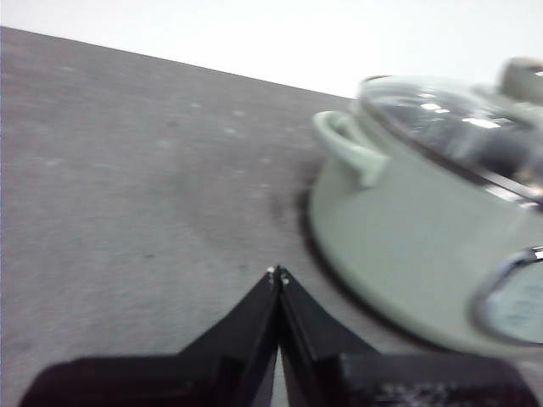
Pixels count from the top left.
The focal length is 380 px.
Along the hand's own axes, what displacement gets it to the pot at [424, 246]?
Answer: 9.4 centimetres right, 4.1 centimetres down and 10.8 centimetres forward
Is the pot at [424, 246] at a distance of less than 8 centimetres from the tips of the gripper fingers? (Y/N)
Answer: N
